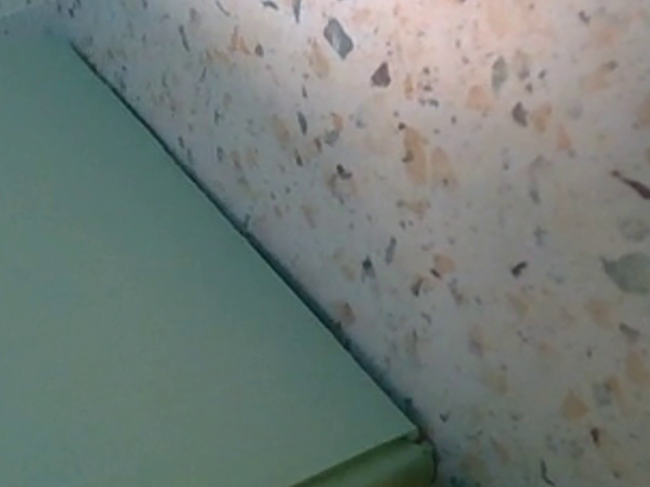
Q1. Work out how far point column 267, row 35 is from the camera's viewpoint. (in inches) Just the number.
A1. 3.9

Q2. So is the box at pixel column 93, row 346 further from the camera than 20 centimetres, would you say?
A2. Nope

